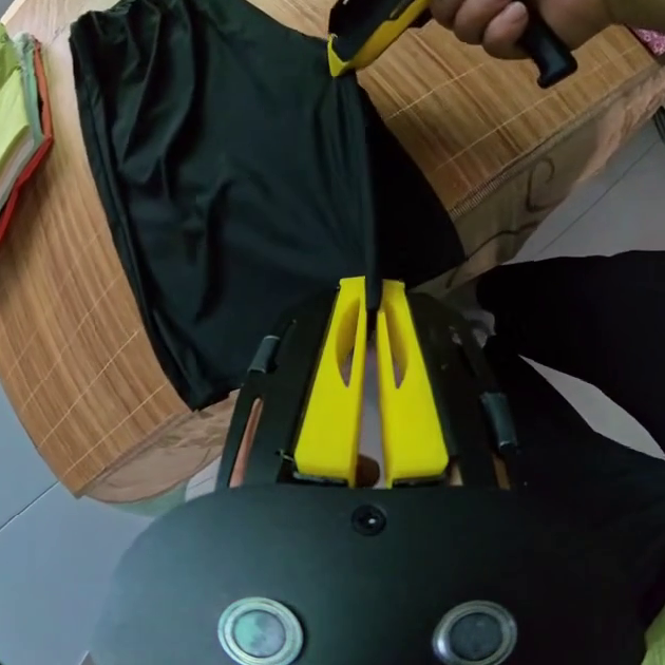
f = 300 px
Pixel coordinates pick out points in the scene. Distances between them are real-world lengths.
Between the point at (302, 538) and the point at (535, 97), the distance is 58.4 cm.
The point at (423, 72) sits 32.0 cm from the camera.
Relative to the camera, the point at (535, 97) sits at a depth of 30.4 cm.
Seen from the camera, the point at (439, 38) lies at a depth of 30.2 cm.
The photo places the point at (443, 64) at a depth of 31.2 cm.
The real-world distance between the point at (499, 86) and the point at (423, 72) is approximately 12.8 cm.
